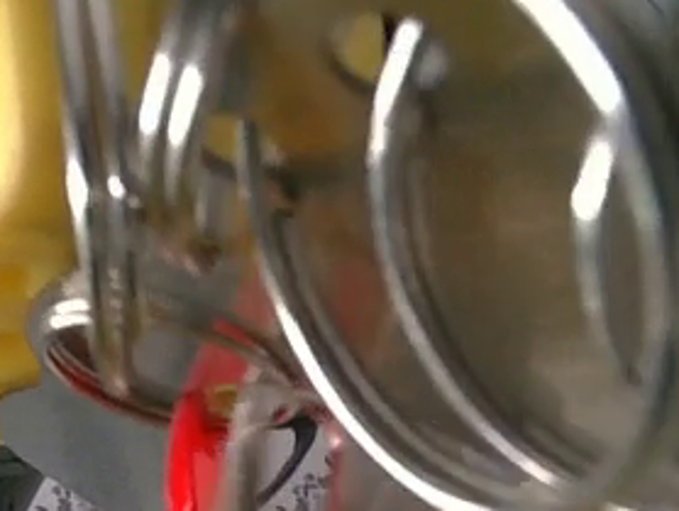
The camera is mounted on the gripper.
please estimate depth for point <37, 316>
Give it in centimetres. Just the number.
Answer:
6.2
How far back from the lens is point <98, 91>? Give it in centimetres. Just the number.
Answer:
5.2
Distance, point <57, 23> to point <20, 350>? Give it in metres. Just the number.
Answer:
0.029
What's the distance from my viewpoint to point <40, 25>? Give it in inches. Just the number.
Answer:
2.0
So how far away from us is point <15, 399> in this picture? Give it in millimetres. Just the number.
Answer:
79
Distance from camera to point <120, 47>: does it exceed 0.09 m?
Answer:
No
